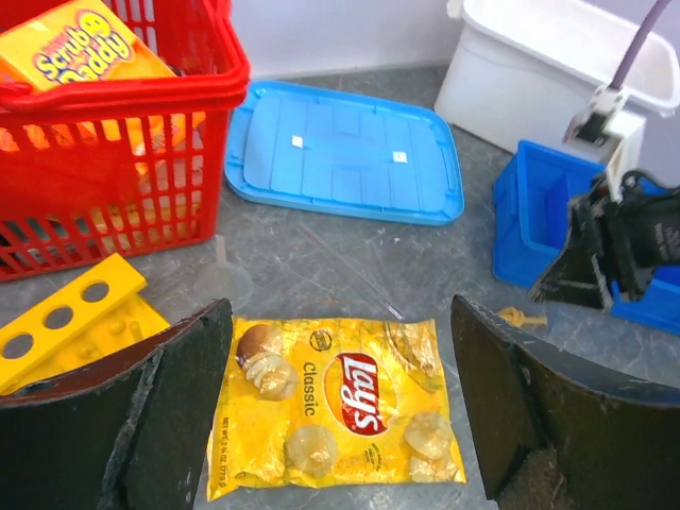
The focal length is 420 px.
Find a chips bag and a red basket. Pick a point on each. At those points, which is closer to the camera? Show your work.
Chips bag: at (332, 401), depth ≈ 40.2 cm
Red basket: at (77, 204), depth ≈ 35.2 cm
Compare the depths: 35.2 < 40.2
Closer to the camera: red basket
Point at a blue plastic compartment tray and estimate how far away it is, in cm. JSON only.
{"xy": [534, 188], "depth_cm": 64.9}
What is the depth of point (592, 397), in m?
0.066
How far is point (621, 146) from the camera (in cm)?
30.5
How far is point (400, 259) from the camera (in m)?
0.539
